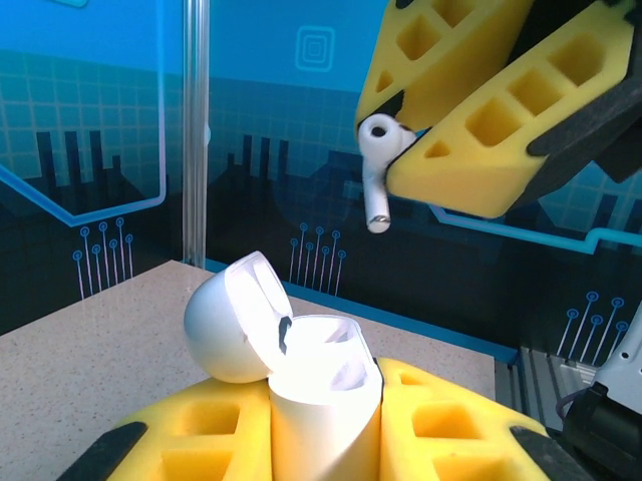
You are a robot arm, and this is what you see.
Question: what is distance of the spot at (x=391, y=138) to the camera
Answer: 0.104 m.

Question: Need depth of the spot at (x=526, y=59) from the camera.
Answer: 0.094 m.

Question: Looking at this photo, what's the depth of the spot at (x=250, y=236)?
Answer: 0.885 m.

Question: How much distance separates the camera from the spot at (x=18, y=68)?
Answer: 0.528 m.

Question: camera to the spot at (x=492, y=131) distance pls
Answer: 0.103 m.

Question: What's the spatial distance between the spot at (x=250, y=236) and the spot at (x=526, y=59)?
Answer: 0.819 m.

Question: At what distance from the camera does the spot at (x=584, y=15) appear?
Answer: 0.091 m.

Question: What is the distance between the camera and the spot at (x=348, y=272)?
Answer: 0.814 m.

